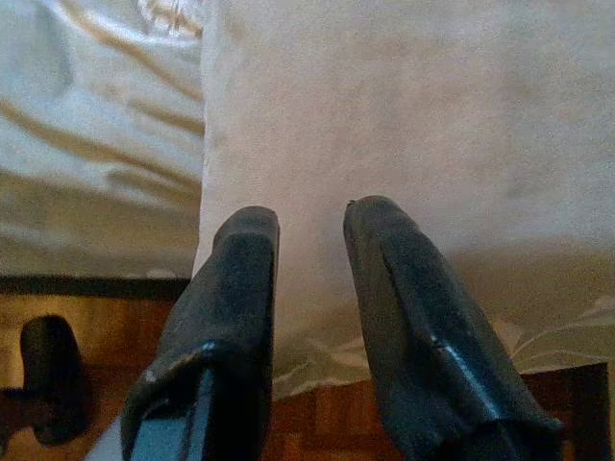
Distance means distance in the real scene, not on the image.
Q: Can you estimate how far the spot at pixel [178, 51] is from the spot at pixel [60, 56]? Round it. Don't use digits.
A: eight centimetres
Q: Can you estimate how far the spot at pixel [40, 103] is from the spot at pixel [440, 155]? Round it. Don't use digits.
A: twenty-four centimetres
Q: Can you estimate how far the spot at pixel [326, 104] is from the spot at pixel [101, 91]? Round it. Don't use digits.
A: sixteen centimetres
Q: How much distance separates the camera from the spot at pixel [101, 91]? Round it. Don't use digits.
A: twenty-three centimetres
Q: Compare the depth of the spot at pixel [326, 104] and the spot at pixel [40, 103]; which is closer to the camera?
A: the spot at pixel [326, 104]
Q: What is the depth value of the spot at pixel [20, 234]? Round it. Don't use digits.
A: twenty-four centimetres
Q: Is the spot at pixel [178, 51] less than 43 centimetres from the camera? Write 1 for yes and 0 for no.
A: 1
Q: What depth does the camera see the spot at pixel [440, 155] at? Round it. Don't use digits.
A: fourteen centimetres
